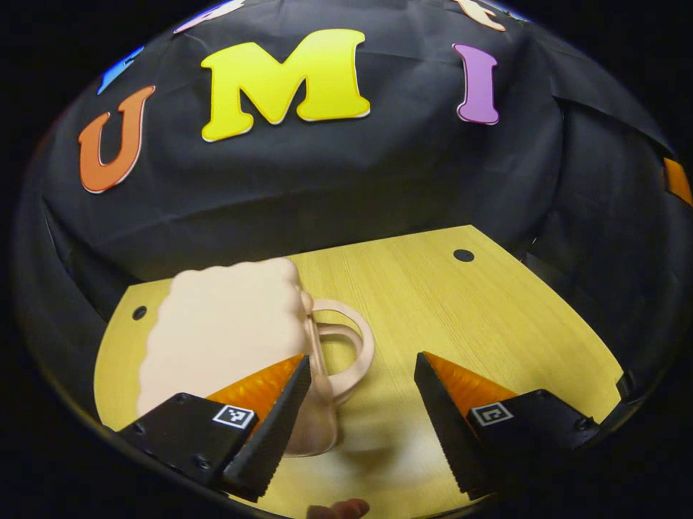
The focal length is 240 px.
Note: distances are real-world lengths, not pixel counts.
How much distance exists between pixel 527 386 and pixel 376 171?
0.543m

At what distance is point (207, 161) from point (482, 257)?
2.194 ft

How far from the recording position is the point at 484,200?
1.912 feet

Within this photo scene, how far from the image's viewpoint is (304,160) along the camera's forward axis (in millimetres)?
414

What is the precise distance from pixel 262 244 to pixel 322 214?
162 mm

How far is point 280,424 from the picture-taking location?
72mm

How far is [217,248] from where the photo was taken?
19.17 inches

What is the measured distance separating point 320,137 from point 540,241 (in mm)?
856

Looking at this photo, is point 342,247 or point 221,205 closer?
point 221,205

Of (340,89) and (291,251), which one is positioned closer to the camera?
(340,89)

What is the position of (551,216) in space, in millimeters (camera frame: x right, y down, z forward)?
(749, -187, 577)

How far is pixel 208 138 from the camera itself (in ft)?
1.093

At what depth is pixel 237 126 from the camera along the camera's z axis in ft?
1.104

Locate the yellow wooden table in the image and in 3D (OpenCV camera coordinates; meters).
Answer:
(483, 310), at (0.248, 0.106, 0.355)

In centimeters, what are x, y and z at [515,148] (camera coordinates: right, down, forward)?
(50.3, -39.2, 47.9)

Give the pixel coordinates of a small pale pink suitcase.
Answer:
(223, 328)

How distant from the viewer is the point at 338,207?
19.76 inches

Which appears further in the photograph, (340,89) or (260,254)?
(260,254)

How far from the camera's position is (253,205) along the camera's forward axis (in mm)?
447
